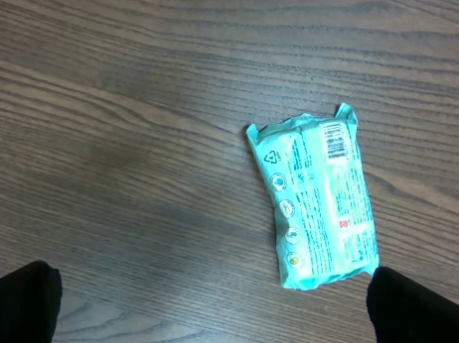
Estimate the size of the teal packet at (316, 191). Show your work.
Physical span ≈ 12.2 cm
Edges: (299, 116), (337, 280)
Span in the image = √((337 - 299)² + (280 - 116)²) = 168 px
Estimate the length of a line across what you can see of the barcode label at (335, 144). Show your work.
Physical span ≈ 2.6 cm
Edges: (333, 124), (338, 161)
Span in the image = √((338 - 333)² + (161 - 124)²) = 37 px
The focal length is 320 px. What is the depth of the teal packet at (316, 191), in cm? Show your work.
Distance = focal length · physical span / span in the image = 320 · 12.2 / 168 = 23.2 cm
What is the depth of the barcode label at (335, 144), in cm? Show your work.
Distance = focal length · physical span / span in the image = 320 · 2.6 / 37 = 22.5 cm
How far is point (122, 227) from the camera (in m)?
0.25
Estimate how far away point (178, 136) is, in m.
0.24
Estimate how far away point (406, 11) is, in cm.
23.8
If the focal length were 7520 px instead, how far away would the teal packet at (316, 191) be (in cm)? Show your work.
Distance = focal length · physical span / span in the image = 7520 · 12.2 / 168 = 546.1 cm
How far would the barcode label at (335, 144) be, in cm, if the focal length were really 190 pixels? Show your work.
Distance = focal length · physical span / span in the image = 190 · 2.6 / 37 = 13.4 cm
